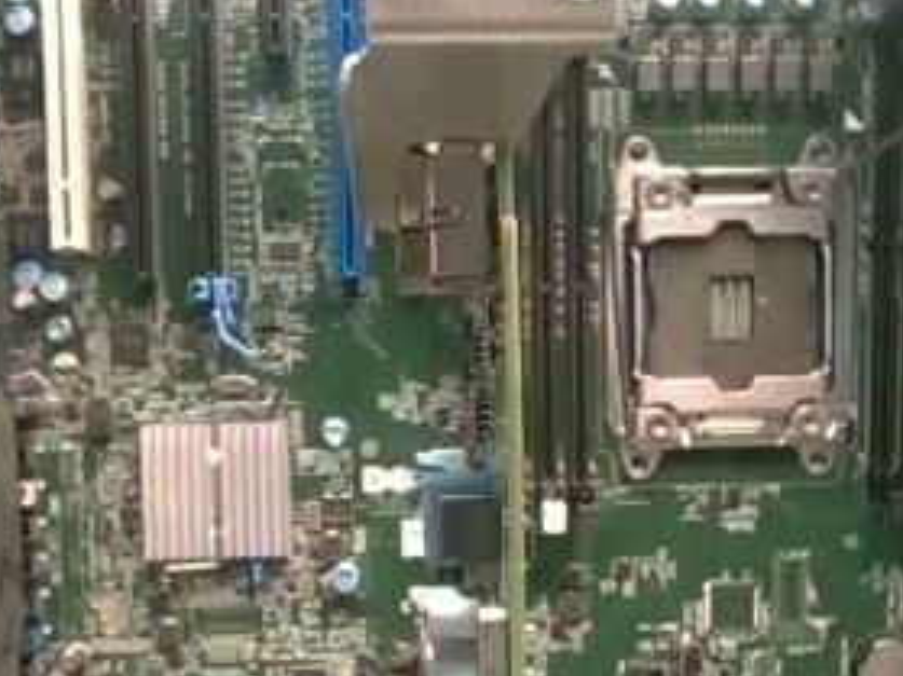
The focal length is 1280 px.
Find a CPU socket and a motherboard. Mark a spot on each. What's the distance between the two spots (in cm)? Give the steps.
CPU socket: pixel (726, 276), depth ≈ 38.5 cm
Motherboard: pixel (755, 198), depth ≈ 38.3 cm
Offset in the image plane ≈ 2.4 cm
Depth offset = 38.5 − 38.3 = 0.2 cm
Total distance = √(offset in the image plane² + depth offset²) = √(2.4² + 0.2²) = 2.4 cm
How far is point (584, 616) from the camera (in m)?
0.40
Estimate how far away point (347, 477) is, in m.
0.39
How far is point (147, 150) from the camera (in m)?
0.37
